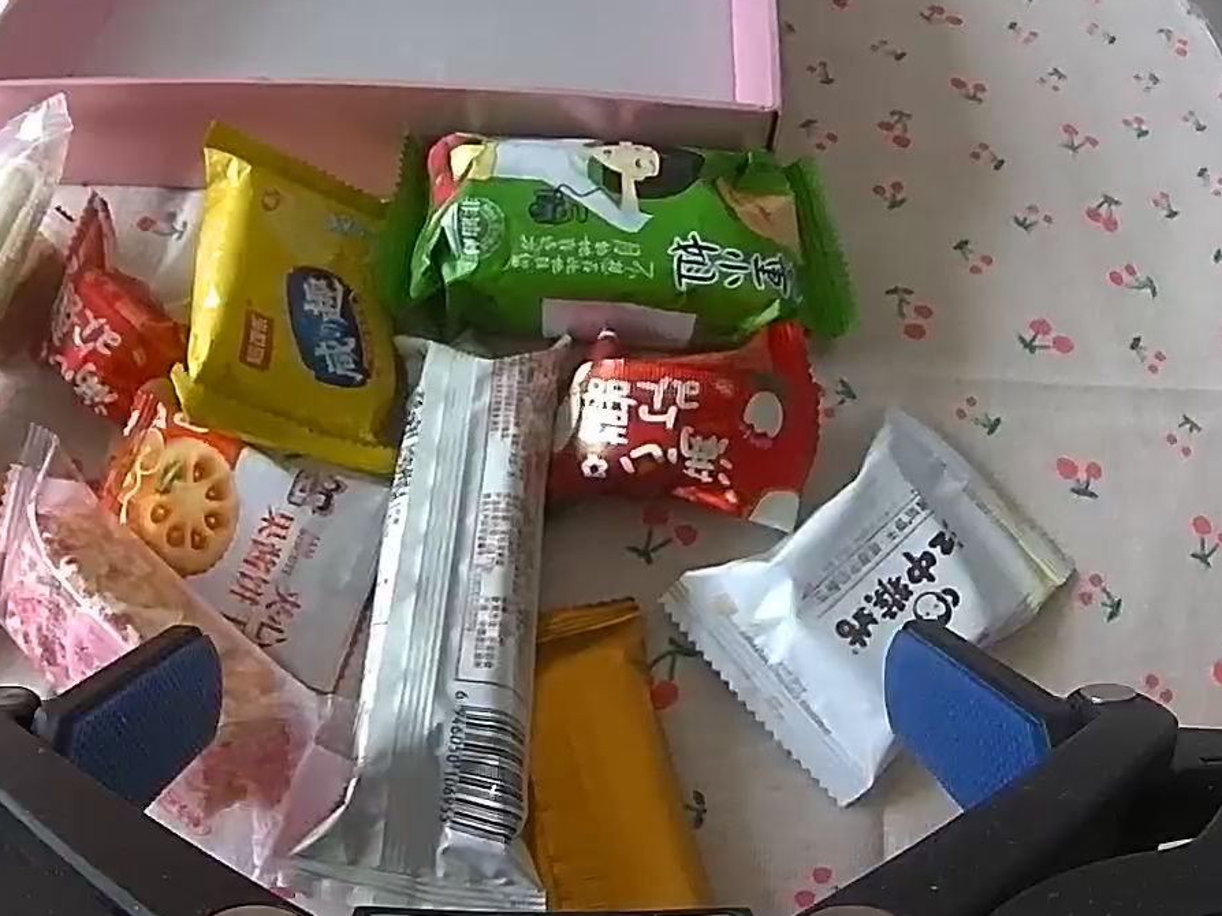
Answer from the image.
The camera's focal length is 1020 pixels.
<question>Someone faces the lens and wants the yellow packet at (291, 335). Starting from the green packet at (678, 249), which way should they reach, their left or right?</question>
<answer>right</answer>
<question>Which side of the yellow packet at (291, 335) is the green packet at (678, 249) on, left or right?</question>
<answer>right</answer>
